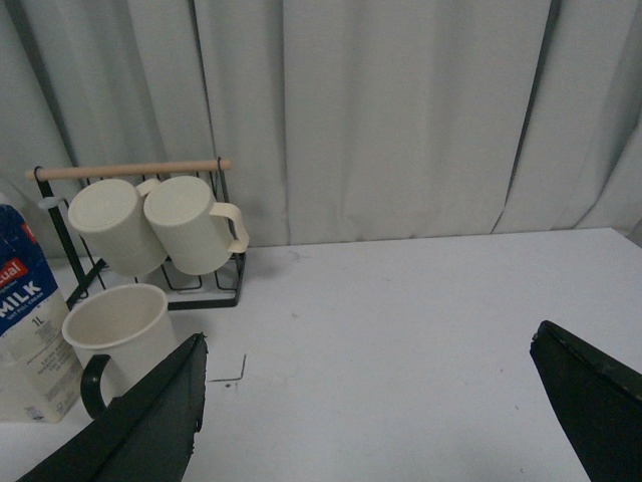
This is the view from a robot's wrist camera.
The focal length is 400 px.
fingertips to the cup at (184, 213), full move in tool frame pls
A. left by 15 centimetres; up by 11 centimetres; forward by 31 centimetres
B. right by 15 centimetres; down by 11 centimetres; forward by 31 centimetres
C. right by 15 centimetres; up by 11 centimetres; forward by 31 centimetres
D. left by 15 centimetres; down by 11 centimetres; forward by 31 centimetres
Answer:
D. left by 15 centimetres; down by 11 centimetres; forward by 31 centimetres
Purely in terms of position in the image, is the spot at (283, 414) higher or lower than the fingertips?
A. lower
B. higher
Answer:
A. lower
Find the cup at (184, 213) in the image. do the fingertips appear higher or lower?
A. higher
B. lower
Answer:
B. lower
